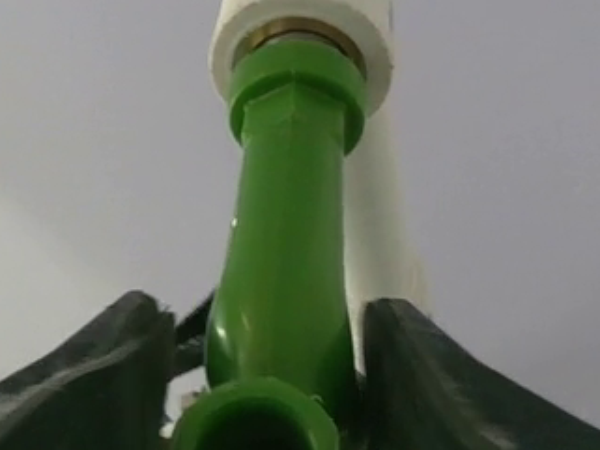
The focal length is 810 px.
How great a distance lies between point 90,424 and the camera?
0.095 metres

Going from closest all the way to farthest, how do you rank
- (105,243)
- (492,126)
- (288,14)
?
(288,14)
(492,126)
(105,243)

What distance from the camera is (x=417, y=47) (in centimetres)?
70.9

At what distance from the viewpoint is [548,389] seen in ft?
1.947

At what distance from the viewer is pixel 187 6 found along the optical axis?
790 mm

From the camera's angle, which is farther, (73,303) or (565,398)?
(73,303)

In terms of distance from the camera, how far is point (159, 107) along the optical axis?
76.2 centimetres

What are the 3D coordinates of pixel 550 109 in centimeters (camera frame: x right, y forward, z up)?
(20.5, 66.3, 9.5)

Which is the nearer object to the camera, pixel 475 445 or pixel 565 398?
pixel 475 445

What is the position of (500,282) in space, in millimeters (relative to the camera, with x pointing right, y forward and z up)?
(154, 626, -45)

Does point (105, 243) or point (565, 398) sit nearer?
point (565, 398)

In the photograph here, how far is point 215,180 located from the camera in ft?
2.370

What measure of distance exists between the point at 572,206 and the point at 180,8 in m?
0.418

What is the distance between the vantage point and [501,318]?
617 millimetres

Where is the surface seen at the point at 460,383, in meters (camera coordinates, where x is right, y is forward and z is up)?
(0.020, 0.099, -0.019)

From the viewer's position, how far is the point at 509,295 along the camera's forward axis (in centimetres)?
62.2

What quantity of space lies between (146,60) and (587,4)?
40.7cm

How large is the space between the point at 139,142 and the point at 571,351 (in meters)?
0.420

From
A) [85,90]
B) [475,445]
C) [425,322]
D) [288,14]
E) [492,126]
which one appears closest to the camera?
[475,445]

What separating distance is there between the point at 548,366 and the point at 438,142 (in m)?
0.201

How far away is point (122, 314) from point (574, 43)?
2.071 ft

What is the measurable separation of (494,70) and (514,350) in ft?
0.781

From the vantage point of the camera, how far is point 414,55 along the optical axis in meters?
0.708
